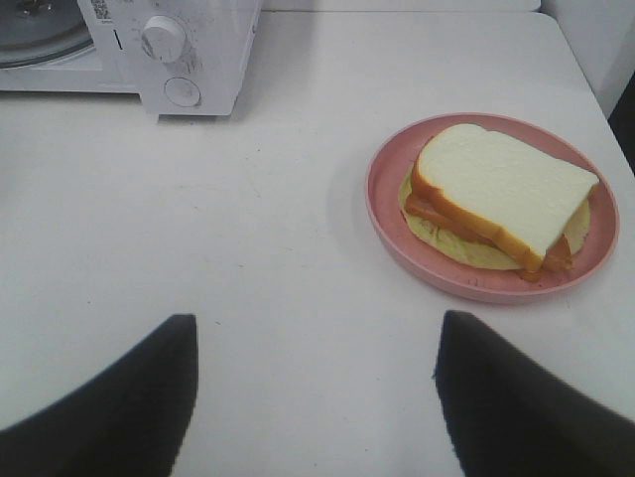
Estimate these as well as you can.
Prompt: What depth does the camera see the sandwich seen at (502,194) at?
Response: Looks like 15.4in.

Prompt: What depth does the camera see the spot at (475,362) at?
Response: Looks like 3.9in.

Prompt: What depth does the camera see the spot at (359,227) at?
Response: Looks like 17.6in.

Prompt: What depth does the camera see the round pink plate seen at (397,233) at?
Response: Looks like 16.6in.

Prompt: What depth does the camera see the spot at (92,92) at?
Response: Looks like 22.6in.

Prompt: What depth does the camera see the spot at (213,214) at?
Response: Looks like 18.1in.

